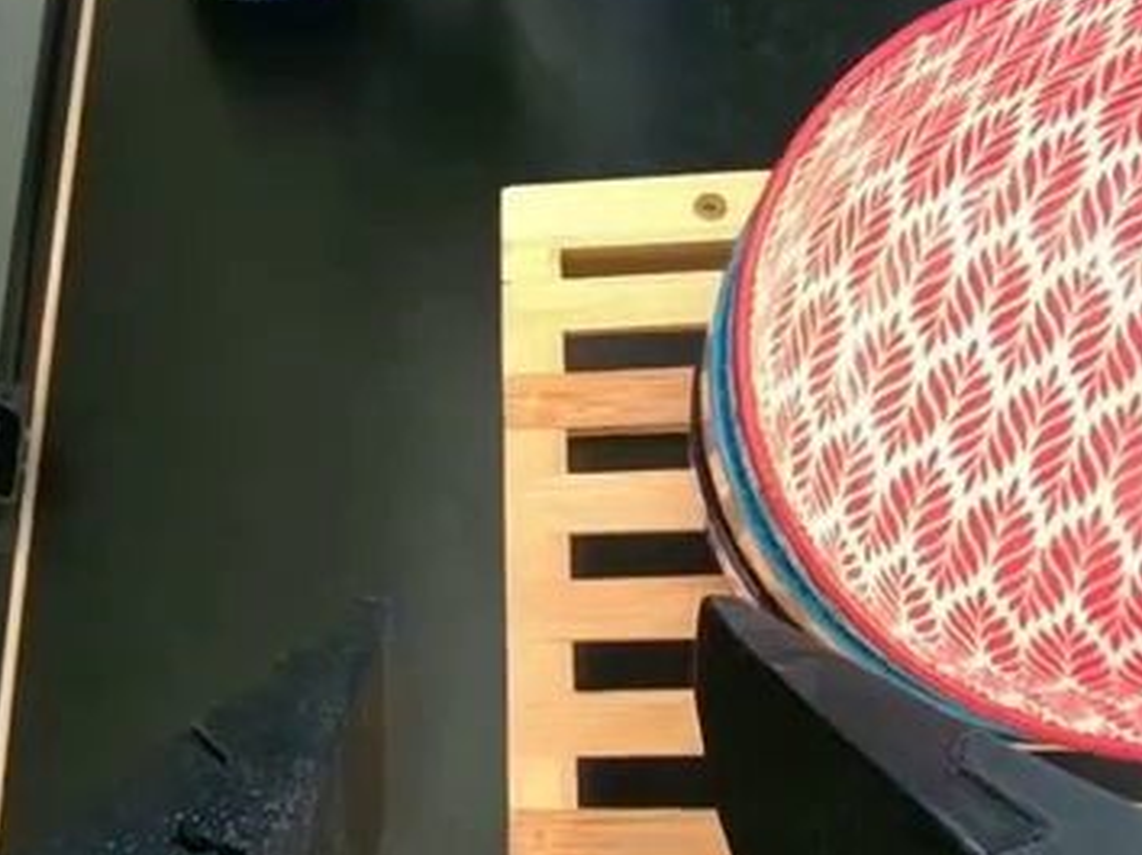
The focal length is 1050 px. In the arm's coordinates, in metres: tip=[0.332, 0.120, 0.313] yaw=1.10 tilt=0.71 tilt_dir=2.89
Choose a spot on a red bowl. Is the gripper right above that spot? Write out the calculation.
Red bowl: at (1124, 143)
Going straight down, the gripper lands at: (628, 757)
Offset right in the image ≈ 0.092 m
Offset up in the image ≈ 0.095 m
Image right, in the arm's axes = (cos(yaw), sin(yaw)) = (cos(1.10), sin(1.10)) = (0.454, 0.891)
Image up, in the arm's axes = (-sin(yaw), cos(yaw)) = (-0.891, 0.454)
Move = offset right * image right + offset up * image up = 0.092 * (0.454, 0.891) + 0.095 * (-0.891, 0.454) = (-0.043, 0.125) m
Goal = tip + move = (0.332, 0.120) + (-0.043, 0.125) = (0.289, 0.245) m
Distance to move = sqrt((-0.043)^2 + 0.125^2) = 0.132 m
Lined up (within 0.02 m)? 0.132 >= 0.02, so no
